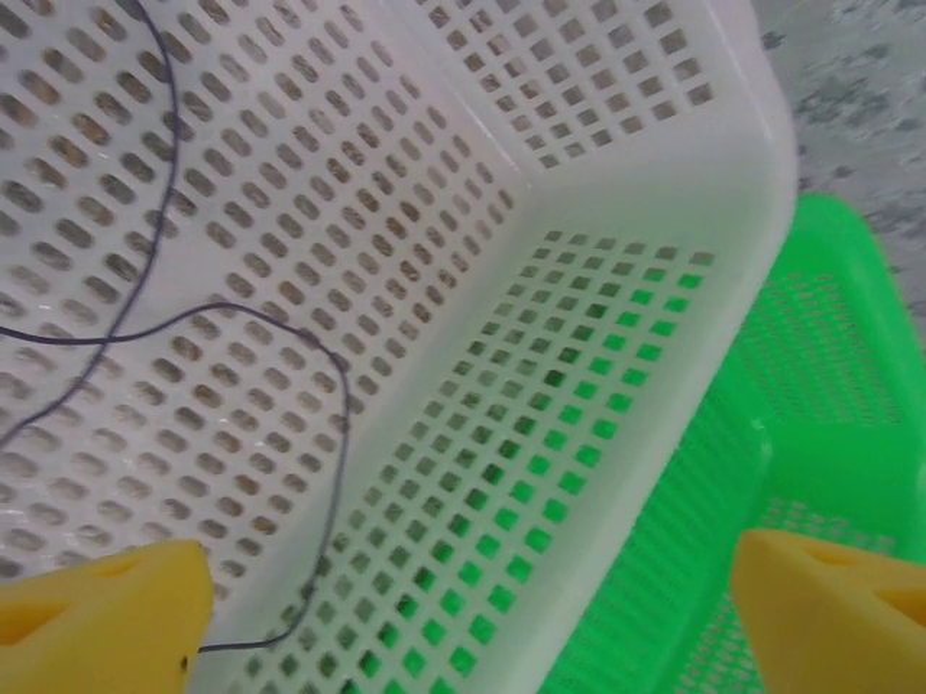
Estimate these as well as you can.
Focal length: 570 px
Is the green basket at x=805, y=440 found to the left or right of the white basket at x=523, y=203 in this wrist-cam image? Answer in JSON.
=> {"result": "right"}
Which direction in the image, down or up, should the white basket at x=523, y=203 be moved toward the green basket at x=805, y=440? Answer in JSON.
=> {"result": "down"}
